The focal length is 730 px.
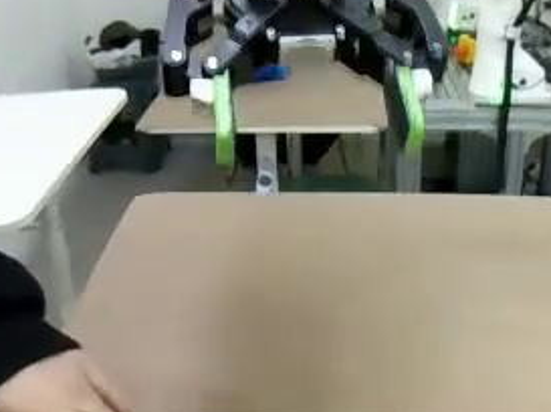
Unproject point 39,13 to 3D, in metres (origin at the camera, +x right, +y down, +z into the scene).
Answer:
(-0.941, -0.774, 2.757)

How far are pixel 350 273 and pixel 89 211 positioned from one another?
1.885 metres

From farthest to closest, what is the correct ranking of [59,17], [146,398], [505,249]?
[59,17]
[505,249]
[146,398]

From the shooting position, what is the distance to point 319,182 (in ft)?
7.659

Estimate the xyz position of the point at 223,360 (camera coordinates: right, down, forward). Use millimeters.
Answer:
(-50, 144, 674)

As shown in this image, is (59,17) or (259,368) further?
(59,17)

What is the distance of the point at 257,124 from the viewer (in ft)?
5.212

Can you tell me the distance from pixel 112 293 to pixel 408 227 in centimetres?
36.1

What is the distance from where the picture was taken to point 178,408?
0.614 meters

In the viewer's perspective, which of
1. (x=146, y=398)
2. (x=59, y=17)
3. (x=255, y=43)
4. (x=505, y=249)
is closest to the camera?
(x=255, y=43)

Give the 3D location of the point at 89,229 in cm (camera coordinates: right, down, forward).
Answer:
(-62.5, 7.1, 241.3)

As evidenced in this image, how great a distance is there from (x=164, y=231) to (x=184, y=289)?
0.138 m

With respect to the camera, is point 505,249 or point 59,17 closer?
point 505,249

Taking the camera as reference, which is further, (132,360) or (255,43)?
(132,360)

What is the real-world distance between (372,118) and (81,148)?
0.671 metres

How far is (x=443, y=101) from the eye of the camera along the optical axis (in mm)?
1657

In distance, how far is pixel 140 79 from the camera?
2.907 m

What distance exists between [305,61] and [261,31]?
1.632 metres

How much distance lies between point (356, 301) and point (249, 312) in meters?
0.111

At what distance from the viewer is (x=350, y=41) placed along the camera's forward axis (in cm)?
39.2

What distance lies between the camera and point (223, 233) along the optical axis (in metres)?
0.889

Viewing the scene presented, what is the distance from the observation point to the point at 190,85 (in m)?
0.368

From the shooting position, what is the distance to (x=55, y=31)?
2.914 m
